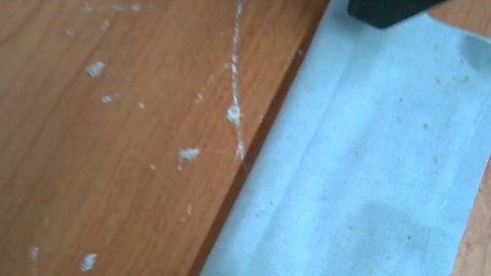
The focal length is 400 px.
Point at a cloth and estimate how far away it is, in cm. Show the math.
Pixel: (345, 226)
Opposite edges: (262, 150), (459, 244)
Size in the image = sqrt((459 - 262)^2 + (244 - 150)^2) = 218 px
Physical size: about 7.1 cm
Depth = focal length * physical size / size in the image = 400 * 7.1 / 218 = 13.0 cm
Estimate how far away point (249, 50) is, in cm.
14.3
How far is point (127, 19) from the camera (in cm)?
14.5
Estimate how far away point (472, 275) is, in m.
0.126
